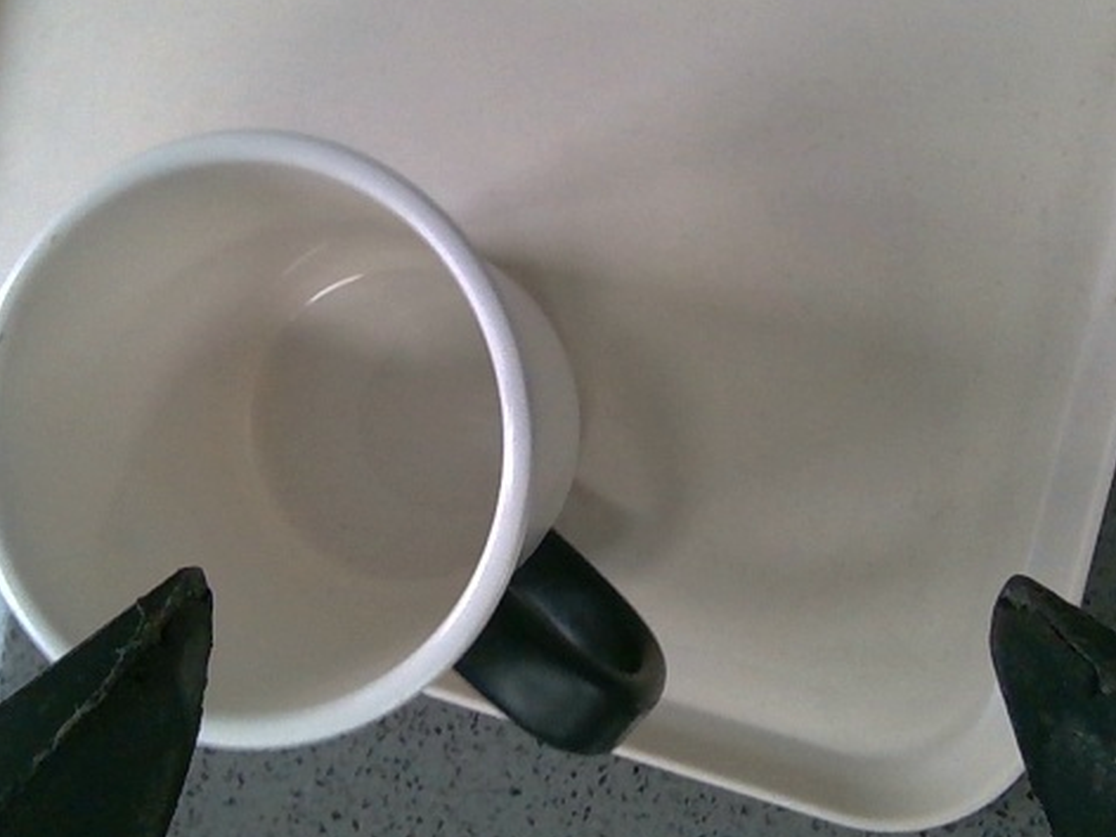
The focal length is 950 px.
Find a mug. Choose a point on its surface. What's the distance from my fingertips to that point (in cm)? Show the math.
Where the fingertips would meet: at (599, 601), depth ≈ 10.0 cm
Mug: at (258, 372), depth ≈ 23.4 cm
Forward = object depth - fingertip depth = 23.4 - 10.0 = 13.4 cm
Right of the fingertips ≈ -7.4 cm
Down from the fingertips ≈ -2.7 cm
Straight-line distance = √(forward² + right² + down²) = √(13.4² + (-7.4)² + (-2.7)²) = 15.5 cm
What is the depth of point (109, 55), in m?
0.251
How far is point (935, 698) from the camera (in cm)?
20.5
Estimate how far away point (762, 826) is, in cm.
21.3
